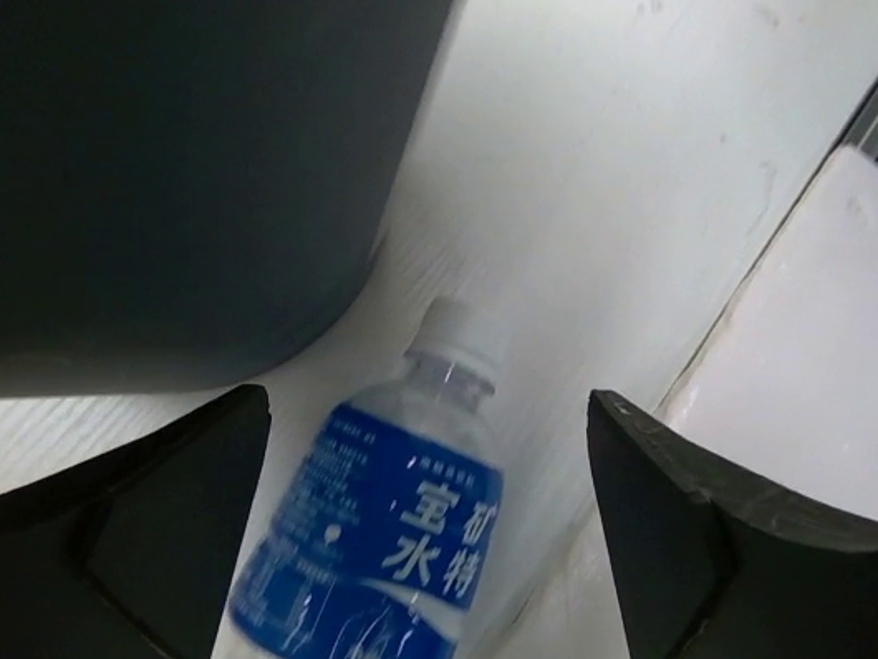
Counting only the direction the gripper points, the white cap near (x=459, y=335) is ahead of the jaw tips by 6.1 cm.
To center on the white cap near (x=459, y=335), the arm must translate right.
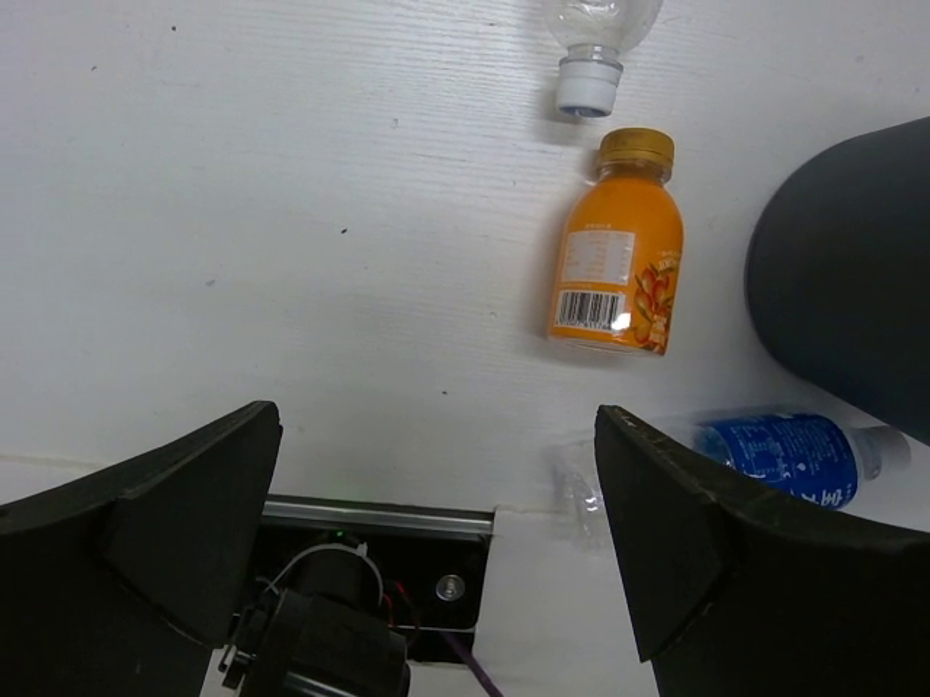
Counting only the direction the gripper points, the white cap near (x=586, y=93) is ahead of the jaw tips by 19.6 cm.
To center on the white cap near (x=586, y=93), the arm must translate right.
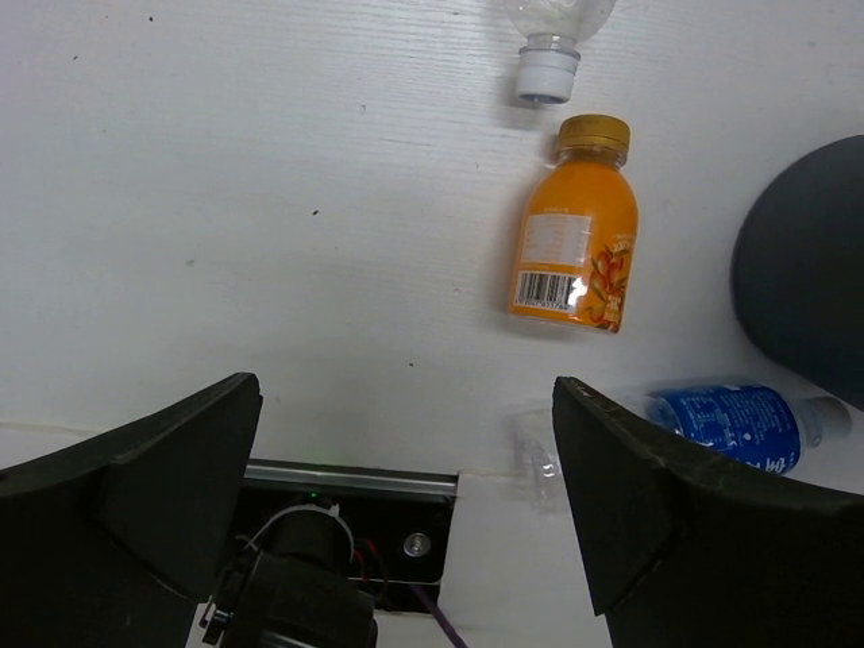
Counting only the direction the gripper points, the short orange bottle near (x=577, y=235) is ahead of the jaw tips by 12.9 cm.
To center on the white cap near (x=547, y=70), the arm must translate right.
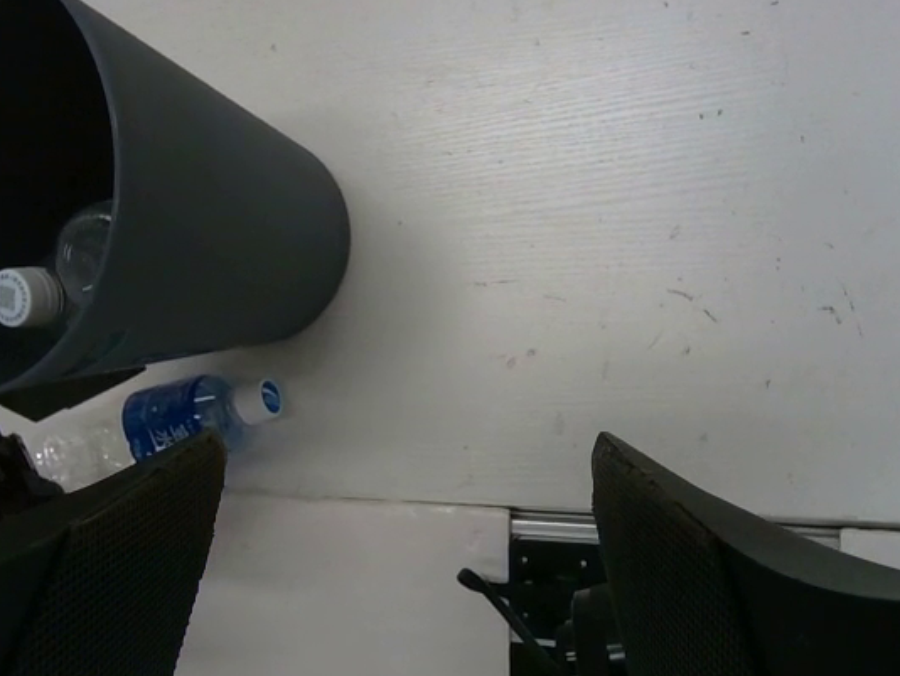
Counting only the direction the gripper points, the dark bin near (x=41, y=115) is ahead of the jaw tips by 27.3 cm.
To center on the dark bin near (x=41, y=115), the arm must translate left.
